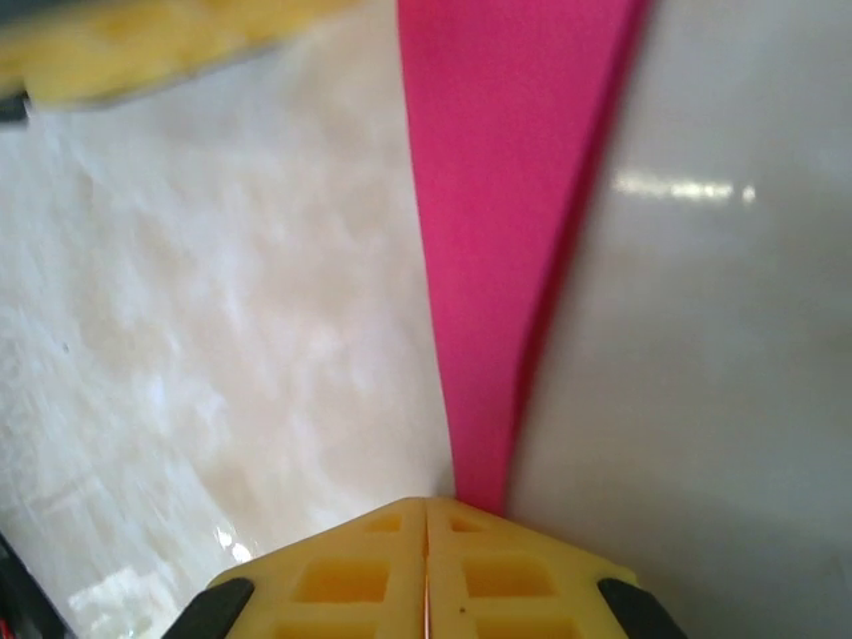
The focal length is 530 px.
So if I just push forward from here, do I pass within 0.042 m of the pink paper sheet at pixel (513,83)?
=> No.
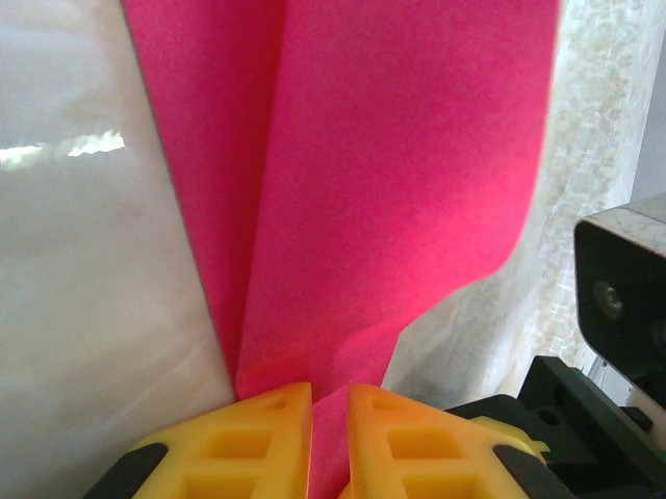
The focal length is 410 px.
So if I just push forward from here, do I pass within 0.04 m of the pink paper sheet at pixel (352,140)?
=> No.
